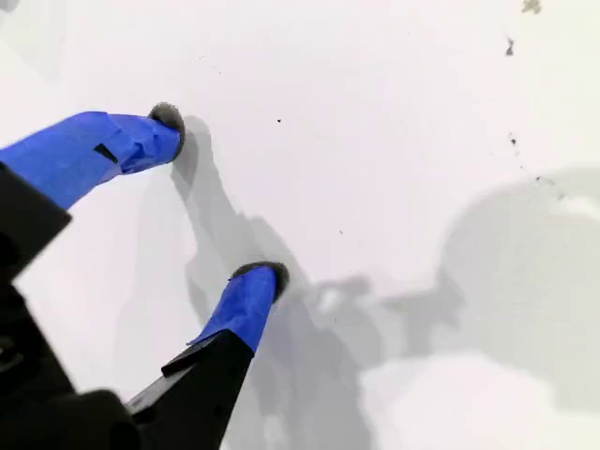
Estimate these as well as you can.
what depth is the spot at pixel (67,108) at
Round it. Write numbers in words. Seven inches.
Depth reading at the spot at pixel (164,162)? Round it. Write numbers in words. Six inches.
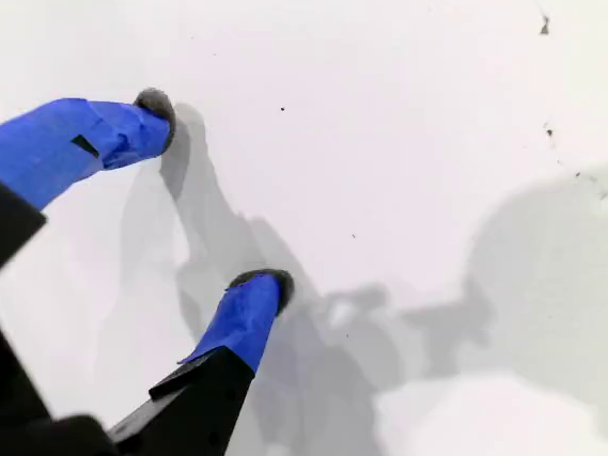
what depth is the spot at pixel (501,13) at
Round it. Write numbers in words. Four inches.
Depth reading at the spot at pixel (550,393)? Round it. Write numbers in words. Four inches.
